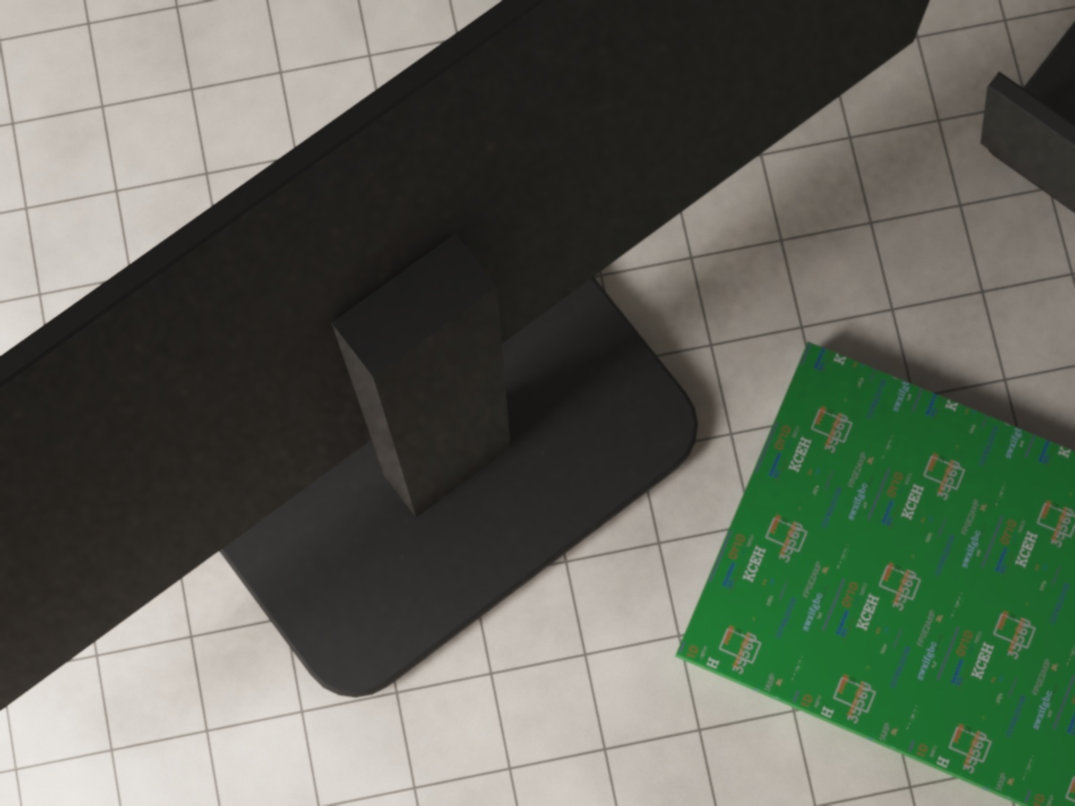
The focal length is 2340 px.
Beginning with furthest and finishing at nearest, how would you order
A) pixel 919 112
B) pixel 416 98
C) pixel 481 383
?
pixel 919 112
pixel 481 383
pixel 416 98

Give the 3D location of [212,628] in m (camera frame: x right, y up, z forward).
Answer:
(-0.151, -0.105, 1.089)

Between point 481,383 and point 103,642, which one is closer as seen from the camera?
point 481,383

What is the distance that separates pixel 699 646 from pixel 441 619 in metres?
0.119

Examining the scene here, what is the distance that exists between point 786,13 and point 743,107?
0.081 meters

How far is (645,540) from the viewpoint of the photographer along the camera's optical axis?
43.19 inches

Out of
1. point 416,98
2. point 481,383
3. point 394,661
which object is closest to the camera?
point 416,98

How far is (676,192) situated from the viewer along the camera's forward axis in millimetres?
1012

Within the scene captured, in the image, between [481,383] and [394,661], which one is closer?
[481,383]

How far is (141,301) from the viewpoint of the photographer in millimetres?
693

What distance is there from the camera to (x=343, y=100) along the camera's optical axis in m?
1.149

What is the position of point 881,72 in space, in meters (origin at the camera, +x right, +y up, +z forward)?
(0.169, 0.162, 1.151)

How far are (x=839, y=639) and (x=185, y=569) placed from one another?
11.84 inches

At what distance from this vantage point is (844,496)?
1.090m

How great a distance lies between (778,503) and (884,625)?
0.074 metres

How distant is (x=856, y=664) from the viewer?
1.071m

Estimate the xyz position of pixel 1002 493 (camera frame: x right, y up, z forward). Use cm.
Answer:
(21.7, -4.2, 108.9)

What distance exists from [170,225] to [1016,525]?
428mm

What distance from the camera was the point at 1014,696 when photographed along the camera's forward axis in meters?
1.068

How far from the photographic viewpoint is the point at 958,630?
3.526ft

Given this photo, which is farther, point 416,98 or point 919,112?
point 919,112

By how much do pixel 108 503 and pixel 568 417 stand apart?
30.8cm

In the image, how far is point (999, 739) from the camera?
3.488 feet
